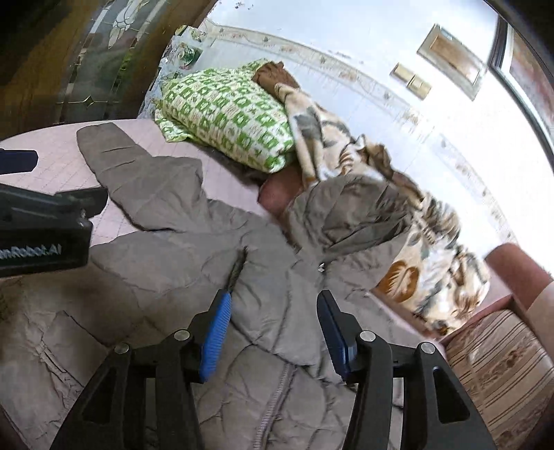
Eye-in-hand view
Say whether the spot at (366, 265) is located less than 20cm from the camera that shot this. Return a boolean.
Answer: False
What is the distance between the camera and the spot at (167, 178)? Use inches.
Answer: 11.8in
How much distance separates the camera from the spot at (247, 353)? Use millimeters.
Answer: 195mm
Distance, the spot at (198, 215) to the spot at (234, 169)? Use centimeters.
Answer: 33.8cm
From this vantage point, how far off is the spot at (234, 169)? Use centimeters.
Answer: 60.2cm
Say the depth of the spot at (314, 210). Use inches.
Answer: 17.1in
